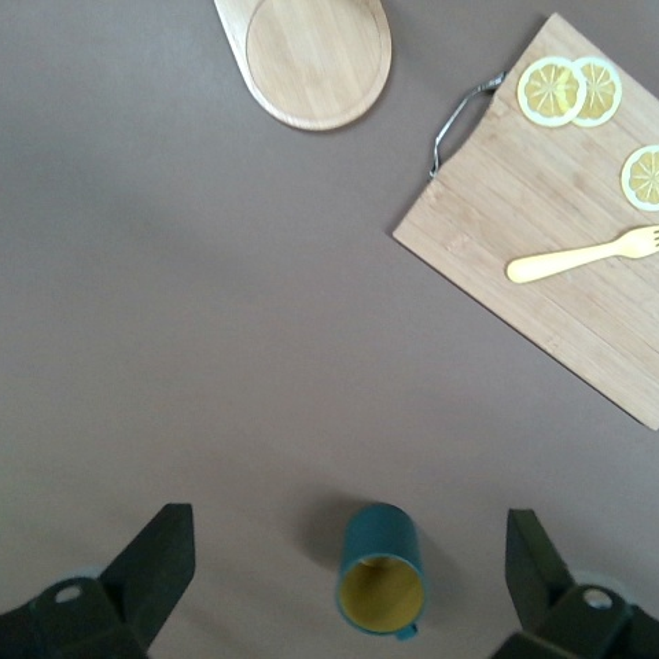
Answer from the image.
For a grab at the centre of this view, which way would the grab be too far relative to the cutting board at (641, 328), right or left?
left

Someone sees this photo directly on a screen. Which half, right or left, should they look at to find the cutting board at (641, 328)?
right

